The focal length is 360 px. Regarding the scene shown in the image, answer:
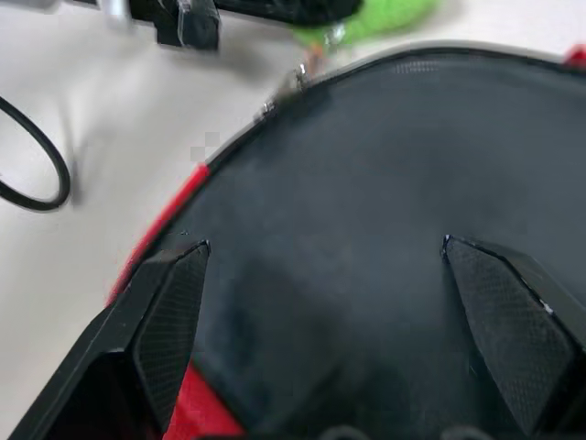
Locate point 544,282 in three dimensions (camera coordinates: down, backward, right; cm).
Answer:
(1.3, -7.0, 5.0)

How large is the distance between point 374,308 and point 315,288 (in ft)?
0.06

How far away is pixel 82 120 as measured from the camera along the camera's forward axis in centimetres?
21.3

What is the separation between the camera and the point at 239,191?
0.433 feet

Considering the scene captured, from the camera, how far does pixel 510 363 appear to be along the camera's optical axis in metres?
0.07

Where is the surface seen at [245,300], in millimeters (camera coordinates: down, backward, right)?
(25, -109, -13)

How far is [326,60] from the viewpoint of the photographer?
17.8 centimetres

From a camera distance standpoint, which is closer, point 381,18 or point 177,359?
point 177,359

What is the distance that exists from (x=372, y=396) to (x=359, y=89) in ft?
0.37

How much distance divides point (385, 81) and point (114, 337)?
132 mm

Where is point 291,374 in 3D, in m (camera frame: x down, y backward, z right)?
(0.042, -0.097, 0.001)

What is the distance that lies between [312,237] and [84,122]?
173mm

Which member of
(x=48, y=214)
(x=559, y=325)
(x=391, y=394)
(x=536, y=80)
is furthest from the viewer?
(x=48, y=214)

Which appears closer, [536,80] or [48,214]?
[536,80]

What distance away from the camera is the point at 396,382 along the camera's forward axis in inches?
3.63

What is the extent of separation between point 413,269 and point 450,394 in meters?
0.03

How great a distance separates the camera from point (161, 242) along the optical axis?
0.13m

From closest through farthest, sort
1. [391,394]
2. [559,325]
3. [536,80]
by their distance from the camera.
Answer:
[559,325], [391,394], [536,80]

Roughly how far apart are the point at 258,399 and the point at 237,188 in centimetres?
7.1

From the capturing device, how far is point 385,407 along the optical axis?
9.0 cm

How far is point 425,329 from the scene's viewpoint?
0.10 m

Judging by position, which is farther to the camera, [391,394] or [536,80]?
[536,80]

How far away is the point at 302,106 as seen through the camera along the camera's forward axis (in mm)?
149
